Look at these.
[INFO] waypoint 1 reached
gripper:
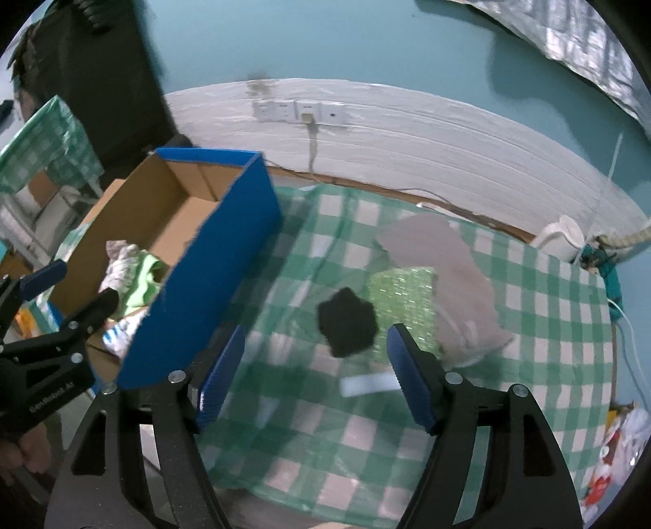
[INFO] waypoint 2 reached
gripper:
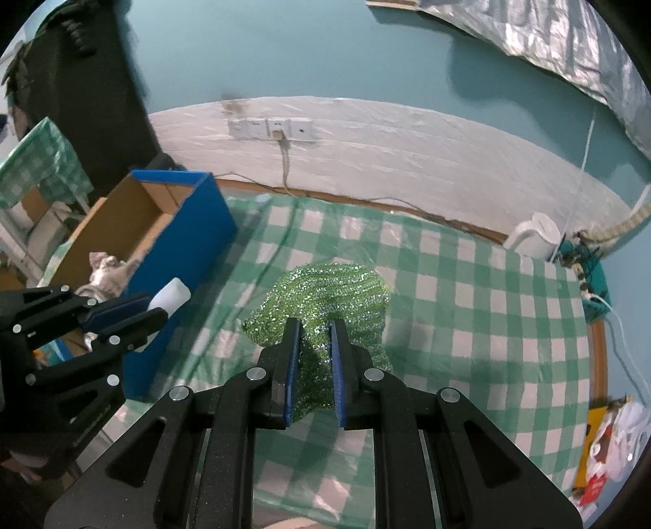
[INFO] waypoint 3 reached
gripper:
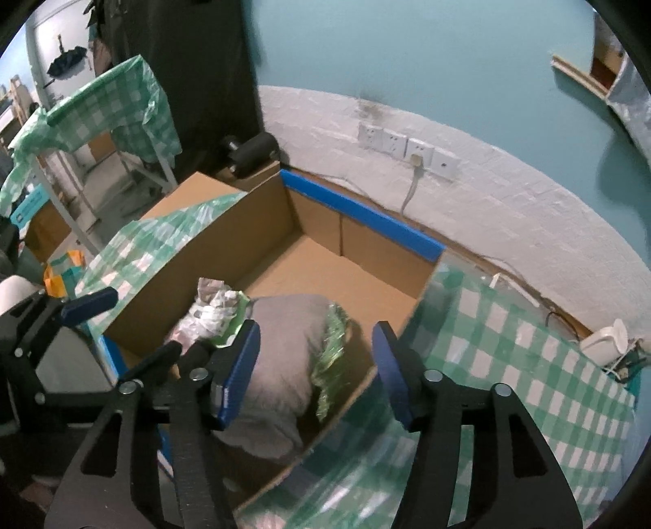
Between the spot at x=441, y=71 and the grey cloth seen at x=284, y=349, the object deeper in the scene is the spot at x=441, y=71.
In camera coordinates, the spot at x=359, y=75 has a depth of 58.7cm.
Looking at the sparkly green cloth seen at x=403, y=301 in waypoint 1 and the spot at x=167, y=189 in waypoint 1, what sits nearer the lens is the sparkly green cloth seen at x=403, y=301 in waypoint 1.
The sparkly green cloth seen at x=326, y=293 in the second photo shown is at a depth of 12.9cm.
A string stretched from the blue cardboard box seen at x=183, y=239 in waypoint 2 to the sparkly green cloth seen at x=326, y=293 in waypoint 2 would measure 22.8cm.
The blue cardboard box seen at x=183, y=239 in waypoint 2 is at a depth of 27.8cm.
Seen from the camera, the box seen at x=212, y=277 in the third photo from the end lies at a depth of 24.4cm.
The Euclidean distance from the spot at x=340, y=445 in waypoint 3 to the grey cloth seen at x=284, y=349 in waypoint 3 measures 12.8cm.
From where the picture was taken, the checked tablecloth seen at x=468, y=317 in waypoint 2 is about 28.6cm away.
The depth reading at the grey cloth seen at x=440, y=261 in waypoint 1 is 26.4cm.
